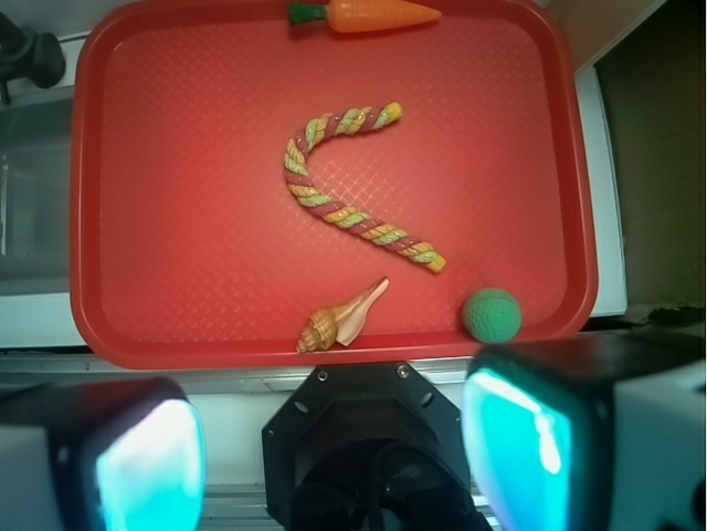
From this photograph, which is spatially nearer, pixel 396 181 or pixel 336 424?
pixel 336 424

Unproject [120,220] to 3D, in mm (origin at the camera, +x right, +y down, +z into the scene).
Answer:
(-176, -41, 292)

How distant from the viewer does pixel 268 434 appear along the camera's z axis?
269mm

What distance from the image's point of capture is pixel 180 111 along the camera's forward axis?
0.972 ft

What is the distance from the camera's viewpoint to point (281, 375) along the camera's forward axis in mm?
287

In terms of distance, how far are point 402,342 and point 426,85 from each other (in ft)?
0.70

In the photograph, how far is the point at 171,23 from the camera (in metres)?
0.30

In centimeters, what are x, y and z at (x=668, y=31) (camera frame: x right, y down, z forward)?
(25.1, -18.0, 23.2)

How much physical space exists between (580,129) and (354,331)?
0.817ft

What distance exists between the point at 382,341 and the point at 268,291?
9.8cm

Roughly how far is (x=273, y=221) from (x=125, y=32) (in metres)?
0.21

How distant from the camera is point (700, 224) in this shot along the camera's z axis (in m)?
0.23

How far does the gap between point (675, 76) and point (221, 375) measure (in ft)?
1.36

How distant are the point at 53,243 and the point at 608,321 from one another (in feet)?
1.57

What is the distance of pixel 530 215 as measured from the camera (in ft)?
0.97

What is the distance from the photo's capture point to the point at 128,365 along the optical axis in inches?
10.92

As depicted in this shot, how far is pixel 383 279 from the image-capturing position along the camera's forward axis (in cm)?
29.0

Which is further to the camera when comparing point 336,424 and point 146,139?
point 146,139

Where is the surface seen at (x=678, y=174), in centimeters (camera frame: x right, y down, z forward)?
(25.6, -7.2, 24.6)

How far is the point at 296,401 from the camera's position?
0.27 m
